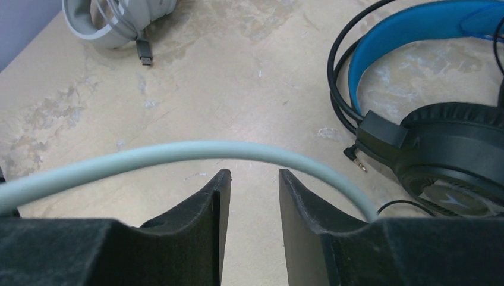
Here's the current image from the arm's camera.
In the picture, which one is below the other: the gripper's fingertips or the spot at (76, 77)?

the gripper's fingertips

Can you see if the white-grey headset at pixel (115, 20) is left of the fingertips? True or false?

true

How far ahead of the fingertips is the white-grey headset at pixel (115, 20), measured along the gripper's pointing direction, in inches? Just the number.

10.5

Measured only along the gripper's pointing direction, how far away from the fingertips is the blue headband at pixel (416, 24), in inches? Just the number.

6.6

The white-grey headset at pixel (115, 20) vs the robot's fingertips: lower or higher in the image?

higher

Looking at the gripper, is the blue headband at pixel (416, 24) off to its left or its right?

right

